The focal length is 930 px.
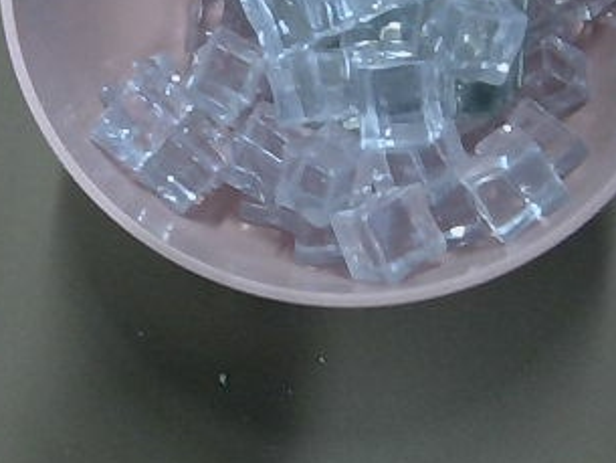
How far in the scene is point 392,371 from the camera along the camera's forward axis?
1.164 feet

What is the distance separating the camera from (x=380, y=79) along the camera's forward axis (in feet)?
0.91

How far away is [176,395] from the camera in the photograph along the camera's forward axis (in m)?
0.36

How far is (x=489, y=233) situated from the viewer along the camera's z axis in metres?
0.28

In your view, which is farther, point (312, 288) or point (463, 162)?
point (463, 162)

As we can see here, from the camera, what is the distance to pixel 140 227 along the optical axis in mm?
266

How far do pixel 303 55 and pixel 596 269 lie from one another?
14.7 centimetres

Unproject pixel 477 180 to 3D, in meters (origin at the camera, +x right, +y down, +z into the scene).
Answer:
(0.051, -0.015, 0.285)

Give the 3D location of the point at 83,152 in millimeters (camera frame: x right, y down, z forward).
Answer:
(-68, -24, 281)

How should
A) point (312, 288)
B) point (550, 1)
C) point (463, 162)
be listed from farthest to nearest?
point (550, 1)
point (463, 162)
point (312, 288)

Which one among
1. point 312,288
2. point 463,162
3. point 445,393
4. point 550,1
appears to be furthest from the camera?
point 445,393

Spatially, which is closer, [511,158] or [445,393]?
[511,158]

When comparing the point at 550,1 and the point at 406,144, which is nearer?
the point at 406,144

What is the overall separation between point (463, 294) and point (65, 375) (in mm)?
156

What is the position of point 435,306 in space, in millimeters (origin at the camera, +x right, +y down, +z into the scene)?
(48, 28, 356)

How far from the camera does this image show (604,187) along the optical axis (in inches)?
10.15

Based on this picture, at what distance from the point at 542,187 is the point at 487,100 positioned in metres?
0.03

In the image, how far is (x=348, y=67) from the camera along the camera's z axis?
27.8 cm

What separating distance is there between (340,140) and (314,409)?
119 mm

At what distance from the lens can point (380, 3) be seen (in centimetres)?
27.4

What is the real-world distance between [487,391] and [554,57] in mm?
124

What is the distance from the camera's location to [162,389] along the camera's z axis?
359mm
